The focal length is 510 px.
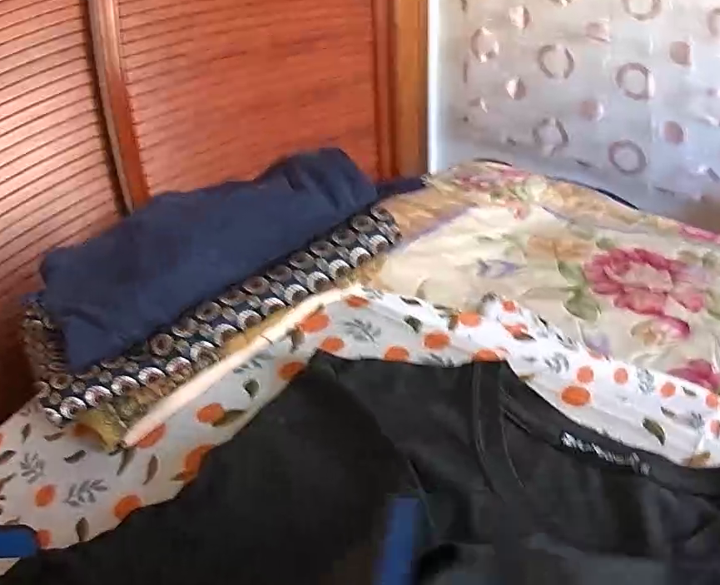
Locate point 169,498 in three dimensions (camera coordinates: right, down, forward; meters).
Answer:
(-0.127, 0.124, 0.294)

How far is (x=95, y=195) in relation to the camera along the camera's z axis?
767 millimetres

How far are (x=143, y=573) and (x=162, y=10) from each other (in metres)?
0.865

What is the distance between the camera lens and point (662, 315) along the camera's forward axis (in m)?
0.806

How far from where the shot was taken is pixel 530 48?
1836mm

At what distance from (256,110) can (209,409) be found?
0.793m

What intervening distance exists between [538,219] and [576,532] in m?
1.001

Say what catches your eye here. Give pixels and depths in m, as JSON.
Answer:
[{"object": "shirt collar", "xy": [586, 448], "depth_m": 0.288}]

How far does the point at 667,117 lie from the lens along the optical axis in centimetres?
159.2

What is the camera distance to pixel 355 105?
120.2 centimetres

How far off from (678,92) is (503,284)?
4.292 ft

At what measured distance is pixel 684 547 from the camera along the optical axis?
0.696ft

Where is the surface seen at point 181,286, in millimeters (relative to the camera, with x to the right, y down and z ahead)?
(-129, -8, 357)

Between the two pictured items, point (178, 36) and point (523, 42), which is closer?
point (178, 36)

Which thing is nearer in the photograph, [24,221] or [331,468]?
[331,468]

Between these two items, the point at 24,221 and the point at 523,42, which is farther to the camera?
the point at 523,42

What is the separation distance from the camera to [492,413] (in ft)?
1.048

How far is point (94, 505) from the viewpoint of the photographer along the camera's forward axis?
0.300m
